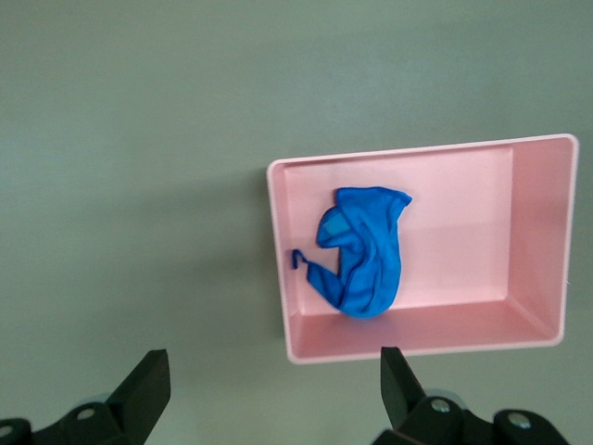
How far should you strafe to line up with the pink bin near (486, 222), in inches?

Right by 10.5 inches.

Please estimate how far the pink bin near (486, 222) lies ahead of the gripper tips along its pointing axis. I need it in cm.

~31.9 centimeters.

